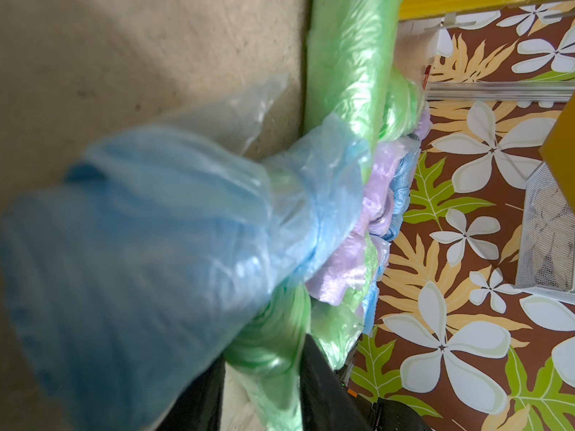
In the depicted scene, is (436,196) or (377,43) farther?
(436,196)

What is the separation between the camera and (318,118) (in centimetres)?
10.3

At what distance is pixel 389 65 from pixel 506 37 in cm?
74.0

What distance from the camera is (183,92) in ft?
0.190

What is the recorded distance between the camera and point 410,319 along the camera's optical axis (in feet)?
2.276

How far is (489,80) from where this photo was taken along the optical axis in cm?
71.3

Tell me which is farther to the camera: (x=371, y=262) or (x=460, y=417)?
(x=460, y=417)

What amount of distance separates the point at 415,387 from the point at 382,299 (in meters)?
0.206

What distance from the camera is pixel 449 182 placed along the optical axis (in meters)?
0.735

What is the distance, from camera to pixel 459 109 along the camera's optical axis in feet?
2.527

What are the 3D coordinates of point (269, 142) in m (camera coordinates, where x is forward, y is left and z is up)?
(0.096, 0.008, 0.028)

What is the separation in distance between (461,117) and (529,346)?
567 millimetres

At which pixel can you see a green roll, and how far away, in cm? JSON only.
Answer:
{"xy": [268, 346], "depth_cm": 7.8}

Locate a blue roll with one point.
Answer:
(146, 261)

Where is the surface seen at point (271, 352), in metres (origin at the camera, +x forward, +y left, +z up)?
(0.079, 0.006, -0.042)

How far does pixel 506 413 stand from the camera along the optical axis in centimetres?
58.6

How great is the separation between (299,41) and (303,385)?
0.122 meters

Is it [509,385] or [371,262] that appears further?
[509,385]

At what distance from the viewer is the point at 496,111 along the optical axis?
2.403 feet
